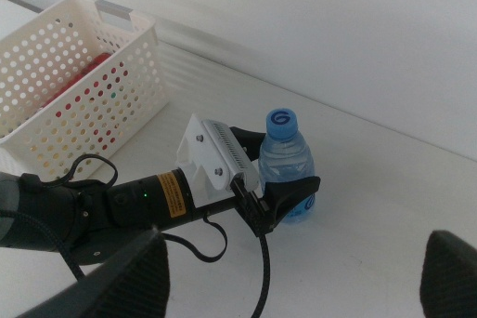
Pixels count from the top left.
How far is the bottle near (285,160) from me, looking through this camera?
~43.7 centimeters
